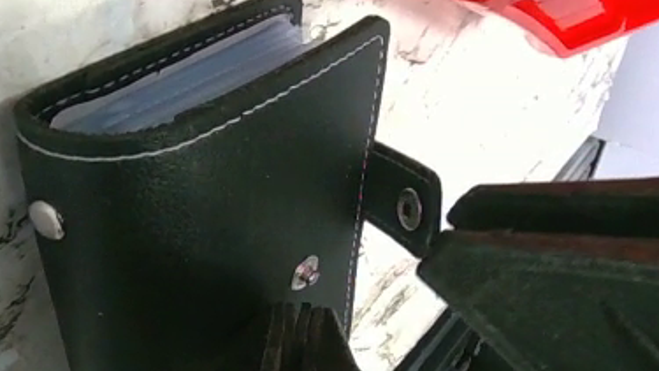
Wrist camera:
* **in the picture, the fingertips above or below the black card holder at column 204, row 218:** below
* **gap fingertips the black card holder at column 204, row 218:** 43 mm
